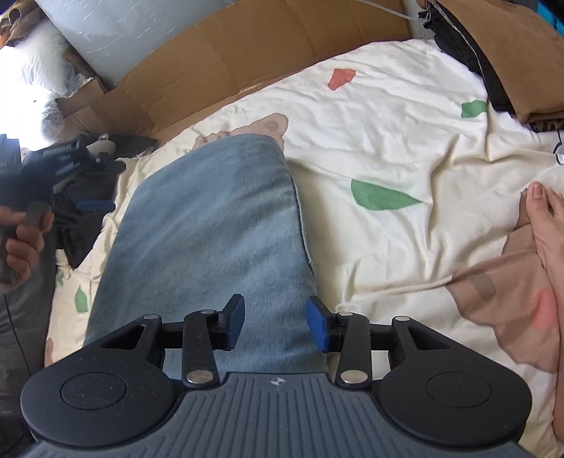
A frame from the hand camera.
How much larger is the depth of the cream bedsheet located at (388, 141) than that of the spot at pixel (406, 354)? (in cm) Leave out the unit.
23.0

How much larger is the depth of the folded blue denim garment located at (212, 233) than that of the spot at pixel (489, 321)? (in cm) Leave out the unit.
10.7

Please estimate how far the cream bedsheet located at (388, 141) lies from the folded blue denim garment located at (212, 233). (in cm) Leave out the unit.
23.8

Please report the distance between the lens and the spot at pixel (396, 265). (in cm) Leave out the unit.
21.7

Is the spot at pixel (243, 256) in front of the spot at pixel (326, 168), as seen from the camera?
Yes.

Estimate the true distance between the spot at pixel (489, 321) and the spot at pixel (293, 222). (in cm) Leave out the unit.
20.0

How far away does the spot at pixel (293, 222) sit from the point where this was shot? (in cm) Leave out the unit.
24.7

